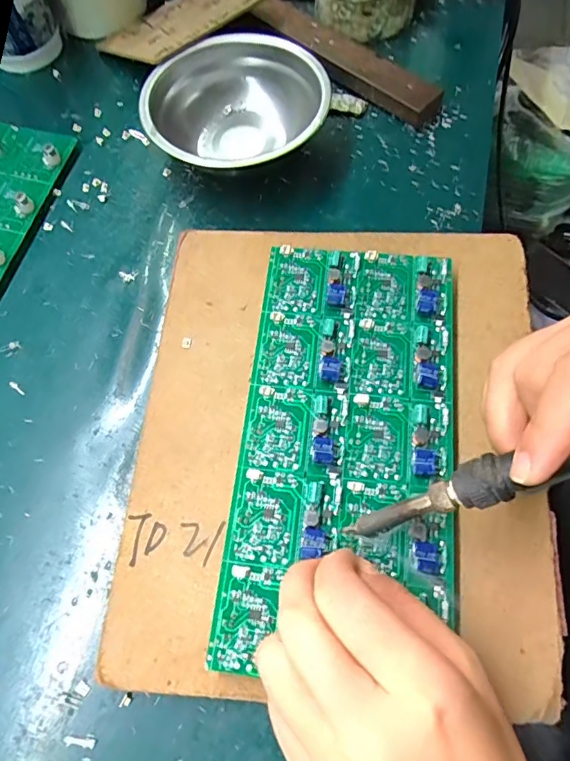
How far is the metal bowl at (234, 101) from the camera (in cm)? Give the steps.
Edges: (139, 98), (331, 98)
Actual span ≈ 13.7 cm
Span in the image = 331 - 139 = 192 px
Focal length ≈ 490 px
Depth = focal length · actual span / span in the image = 490 · 13.7 / 192 = 35.0 cm
